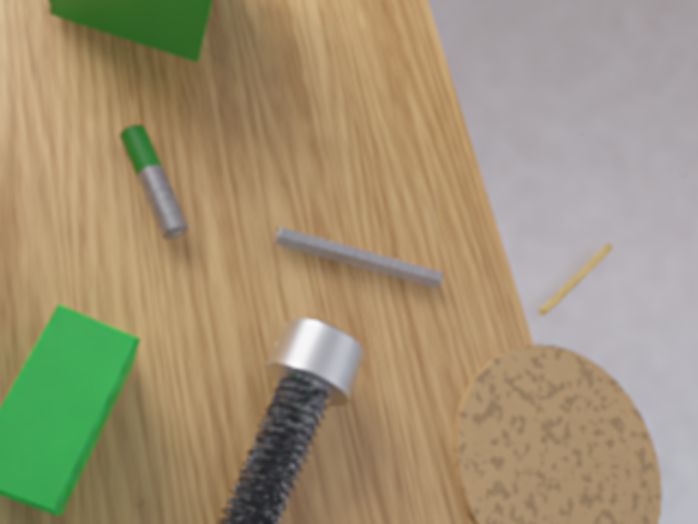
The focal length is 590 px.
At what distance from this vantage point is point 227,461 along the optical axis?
19.5cm

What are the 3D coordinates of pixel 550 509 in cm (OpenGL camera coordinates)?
(7.7, -9.7, -23.3)

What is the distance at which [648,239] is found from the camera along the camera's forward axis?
1.058ft

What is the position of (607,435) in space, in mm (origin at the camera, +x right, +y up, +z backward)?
(107, -74, -257)

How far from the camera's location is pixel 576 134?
1.089 feet

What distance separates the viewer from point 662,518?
260 mm

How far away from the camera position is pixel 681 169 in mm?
354

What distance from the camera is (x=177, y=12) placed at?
229 millimetres

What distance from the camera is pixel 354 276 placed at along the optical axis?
0.798ft

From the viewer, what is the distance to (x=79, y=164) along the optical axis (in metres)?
0.215
